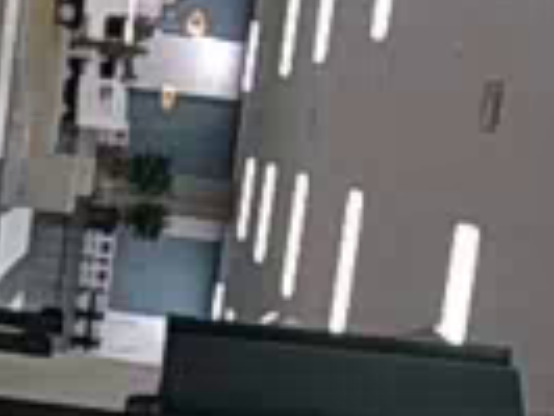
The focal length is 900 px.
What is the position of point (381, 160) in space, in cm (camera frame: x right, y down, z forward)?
(68.7, -33.2, 635.2)

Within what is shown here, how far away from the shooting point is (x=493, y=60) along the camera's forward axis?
4627mm

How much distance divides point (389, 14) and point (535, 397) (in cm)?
370.0

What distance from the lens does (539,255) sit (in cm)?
385.4

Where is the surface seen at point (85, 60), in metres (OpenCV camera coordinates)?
(-1.986, -1.529, 9.107)

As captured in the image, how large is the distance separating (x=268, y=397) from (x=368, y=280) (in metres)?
4.455

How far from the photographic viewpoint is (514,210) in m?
4.160

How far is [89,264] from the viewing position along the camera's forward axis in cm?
1196.7

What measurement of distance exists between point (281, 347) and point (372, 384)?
0.191 m

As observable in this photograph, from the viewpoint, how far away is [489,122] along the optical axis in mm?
4546

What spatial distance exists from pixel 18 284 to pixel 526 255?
204.95 inches

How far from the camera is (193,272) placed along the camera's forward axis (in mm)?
12405

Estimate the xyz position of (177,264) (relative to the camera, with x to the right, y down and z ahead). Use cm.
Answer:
(-140.6, 77.3, 1238.5)

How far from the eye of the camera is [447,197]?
4.999 metres

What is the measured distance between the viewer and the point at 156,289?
487.13 inches

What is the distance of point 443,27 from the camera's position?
17.940 feet
